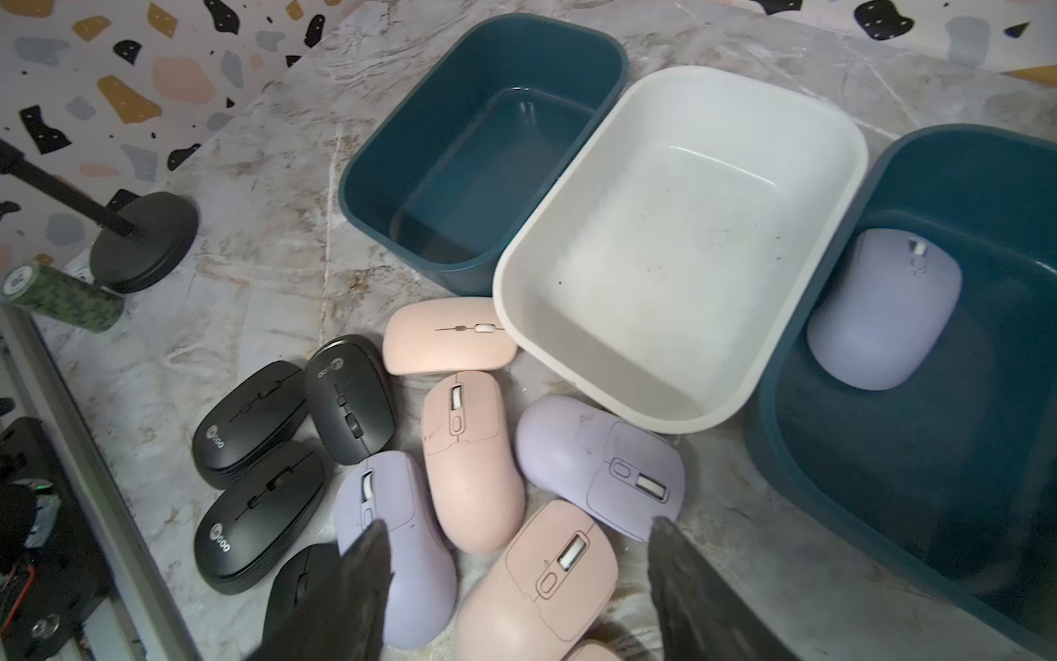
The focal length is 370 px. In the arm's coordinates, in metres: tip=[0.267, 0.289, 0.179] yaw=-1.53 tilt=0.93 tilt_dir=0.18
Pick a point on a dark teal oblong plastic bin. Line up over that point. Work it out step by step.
Dark teal oblong plastic bin: pixel (922, 466)
Spot straight below the gripper: (565, 531)
Gap right in the picture ≈ 0.208 m
Gap up in the picture ≈ 0.033 m
Picture right, in the arm's axes = (cos(yaw), sin(yaw)) = (cos(-1.53), sin(-1.53)) = (0.041, -0.999)
Picture up, in the arm's axes = (-sin(yaw), cos(yaw)) = (0.999, 0.041)
Move = gap right × picture right + gap up × picture up = 0.208 × (0.041, -0.999) + 0.033 × (0.999, 0.041) = (0.041, -0.206) m
Goal = tip + move = (0.267, 0.289) + (0.041, -0.206) = (0.308, 0.083) m
Length of the move = √(0.041² + (-0.206)²) = 0.210 m
Lined up to begin with (within 0.02 m)? 0.210 ≥ 0.02, so no
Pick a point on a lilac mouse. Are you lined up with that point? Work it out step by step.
Lilac mouse: pixel (589, 458)
Spot straight below the gripper: (565, 531)
Gap right in the picture ≈ 0.018 m
Gap up in the picture ≈ 0.037 m
Picture right, in the arm's axes = (cos(yaw), sin(yaw)) = (cos(-1.53), sin(-1.53)) = (0.041, -0.999)
Picture up, in the arm's axes = (-sin(yaw), cos(yaw)) = (0.999, 0.041)
Move = gap right × picture right + gap up × picture up = 0.018 × (0.041, -0.999) + 0.037 × (0.999, 0.041) = (0.038, -0.016) m
Goal = tip + move = (0.267, 0.289) + (0.038, -0.016) = (0.305, 0.273) m
Length of the move = √(0.038² + (-0.016)²) = 0.041 m
Lined up (within 0.02 m)? 0.041 ≥ 0.02, so no
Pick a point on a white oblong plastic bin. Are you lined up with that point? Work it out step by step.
White oblong plastic bin: pixel (658, 263)
Spot straight below the gripper: (565, 531)
Gap right in the picture ≈ 0.081 m
Gap up in the picture ≈ 0.176 m
Picture right, in the arm's axes = (cos(yaw), sin(yaw)) = (cos(-1.53), sin(-1.53)) = (0.041, -0.999)
Picture up, in the arm's axes = (-sin(yaw), cos(yaw)) = (0.999, 0.041)
Move = gap right × picture right + gap up × picture up = 0.081 × (0.041, -0.999) + 0.176 × (0.999, 0.041) = (0.179, -0.074) m
Goal = tip + move = (0.267, 0.289) + (0.179, -0.074) = (0.446, 0.215) m
Length of the move = √(0.179² + (-0.074)²) = 0.194 m
Lined up (within 0.02 m)? 0.194 ≥ 0.02, so no
